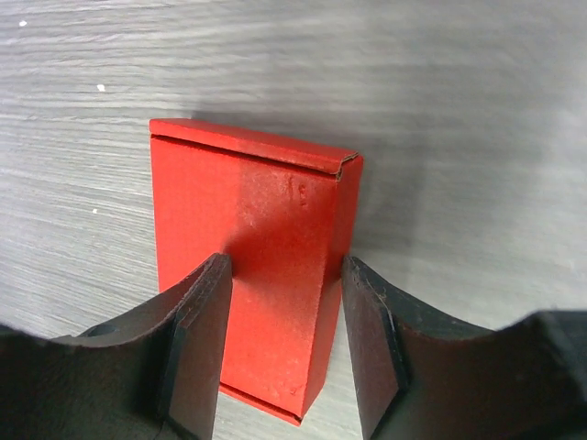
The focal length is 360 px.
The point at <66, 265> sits 242 millimeters from the camera.
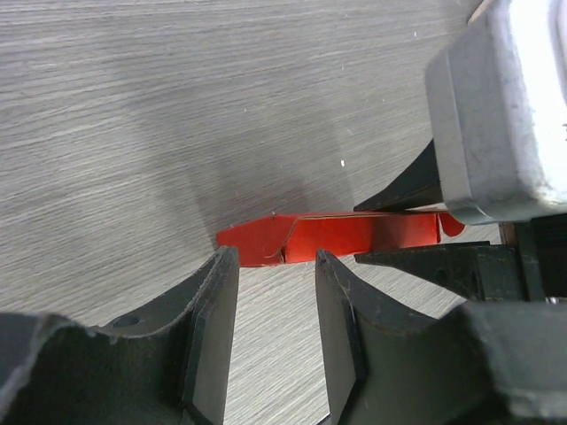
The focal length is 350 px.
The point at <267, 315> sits 257 millimeters from the camera.
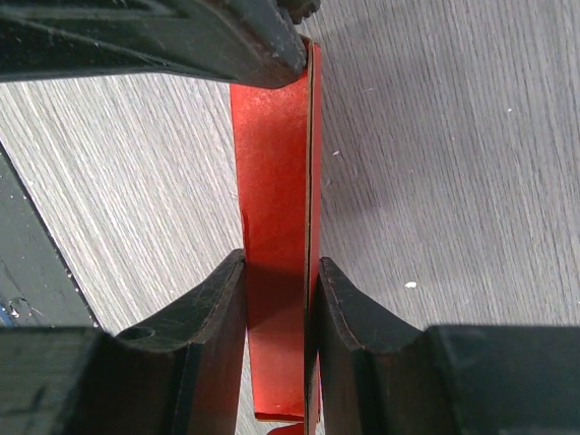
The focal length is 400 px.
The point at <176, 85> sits 190 millimeters from the camera.
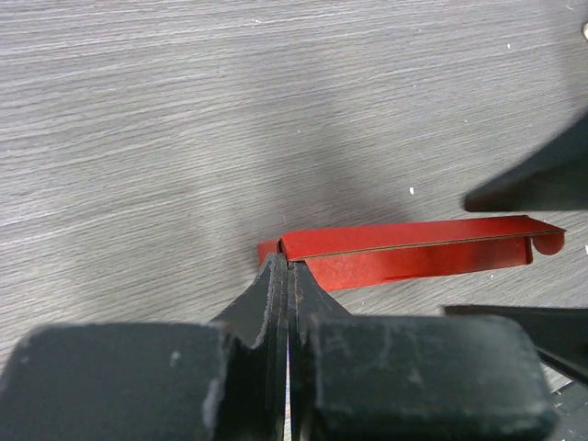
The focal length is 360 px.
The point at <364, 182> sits 259 millimeters from the camera.
